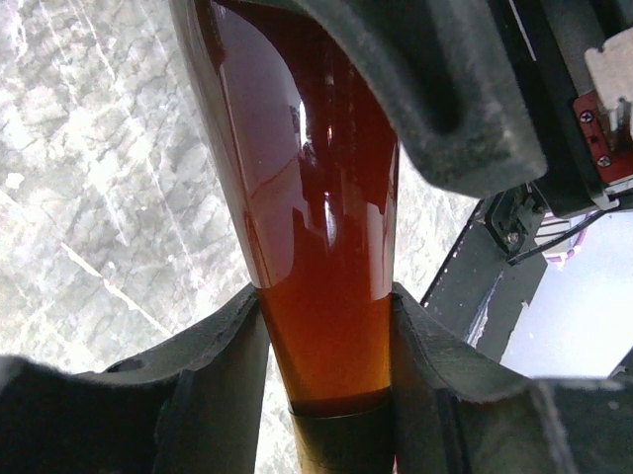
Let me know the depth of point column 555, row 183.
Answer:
0.116 m
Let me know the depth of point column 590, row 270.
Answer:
0.534 m
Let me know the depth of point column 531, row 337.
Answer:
0.441 m
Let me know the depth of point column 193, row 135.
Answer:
0.275 m
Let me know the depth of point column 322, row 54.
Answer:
0.087 m
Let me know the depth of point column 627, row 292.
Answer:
0.591 m
